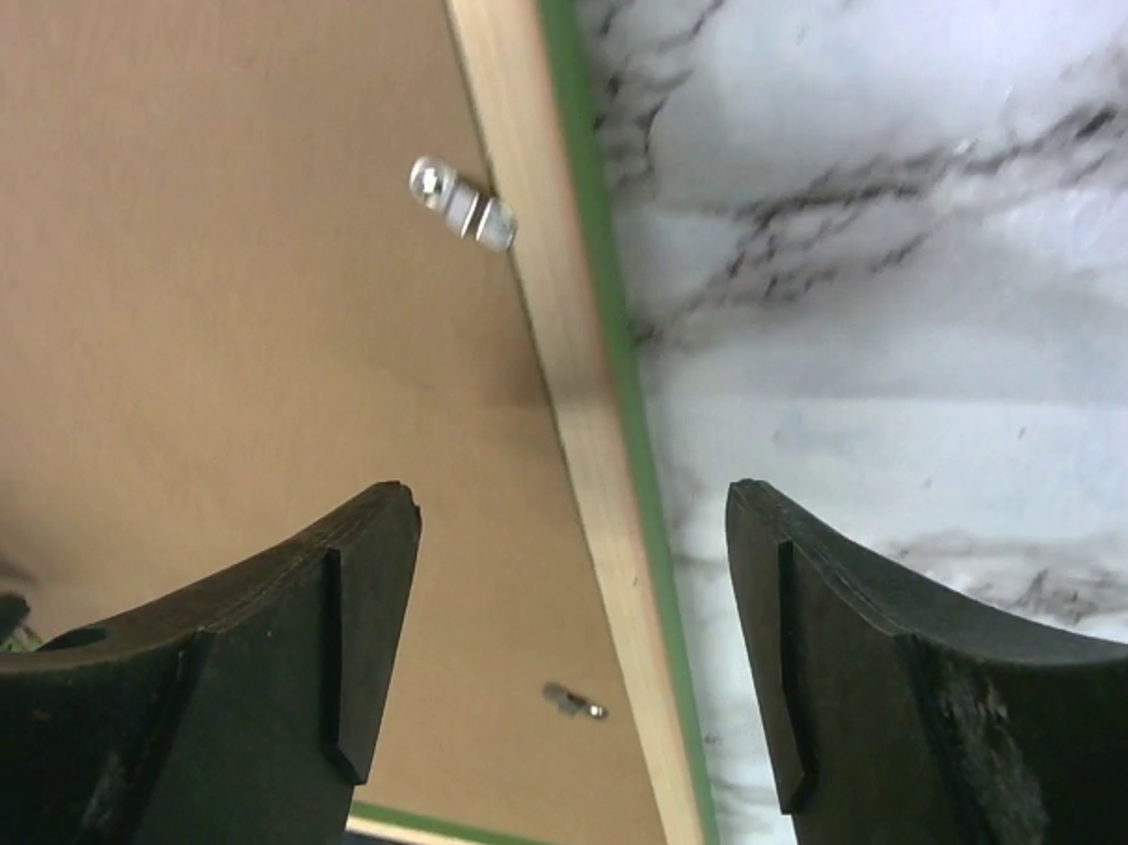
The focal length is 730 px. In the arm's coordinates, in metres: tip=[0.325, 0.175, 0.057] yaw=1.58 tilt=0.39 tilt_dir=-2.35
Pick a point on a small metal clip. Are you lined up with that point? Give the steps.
Small metal clip: at (477, 216)
Going straight down, the gripper lands at: (596, 444)
Offset right in the picture ≈ -0.024 m
Offset up in the picture ≈ 0.050 m
Picture right, in the arm's axes = (cos(yaw), sin(yaw)) = (cos(1.58), sin(1.58)) = (-0.009, 1.000)
Picture up, in the arm's axes = (-sin(yaw), cos(yaw)) = (-1.000, -0.009)
Move = offset right × picture right + offset up × picture up = -0.024 × (-0.009, 1.000) + 0.050 × (-1.000, -0.009) = (-0.050, -0.024) m
Target = tip + move = (0.325, 0.175) + (-0.050, -0.024) = (0.275, 0.151) m
Length of the move = √((-0.050)² + (-0.024)²) = 0.055 m
Lined up (within 0.02 m)? 0.055 ≥ 0.02, so no
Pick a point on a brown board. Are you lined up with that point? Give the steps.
Brown board: at (246, 334)
Going straight down, the gripper lands at: (596, 444)
Offset right in the picture ≈ -0.094 m
Offset up in the picture ≈ 0.012 m
Picture right, in the arm's axes = (cos(yaw), sin(yaw)) = (cos(1.58), sin(1.58)) = (-0.009, 1.000)
Picture up, in the arm's axes = (-sin(yaw), cos(yaw)) = (-1.000, -0.009)
Move = offset right × picture right + offset up × picture up = -0.094 × (-0.009, 1.000) + 0.012 × (-1.000, -0.009) = (-0.011, -0.094) m
Target = tip + move = (0.325, 0.175) + (-0.011, -0.094) = (0.314, 0.081) m
Length of the move = √((-0.011)² + (-0.094)²) = 0.095 m
Lined up (within 0.02 m)? 0.095 ≥ 0.02, so no
